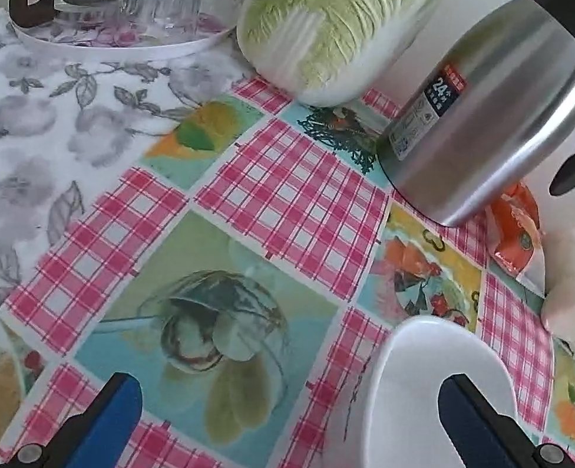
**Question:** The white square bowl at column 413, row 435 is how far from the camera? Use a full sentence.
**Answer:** Measured from the camera, the white square bowl at column 413, row 435 is 195 mm away.

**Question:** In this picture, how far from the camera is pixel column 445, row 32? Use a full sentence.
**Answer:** The z-distance from the camera to pixel column 445, row 32 is 357 mm.

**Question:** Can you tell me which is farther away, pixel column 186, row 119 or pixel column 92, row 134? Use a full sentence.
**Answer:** Seen from the camera, of pixel column 186, row 119 and pixel column 92, row 134 the further one is pixel column 186, row 119.

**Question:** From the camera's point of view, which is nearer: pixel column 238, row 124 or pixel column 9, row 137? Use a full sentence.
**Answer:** Weighing pixel column 238, row 124 against pixel column 9, row 137 for camera distance, the nearer is pixel column 9, row 137.

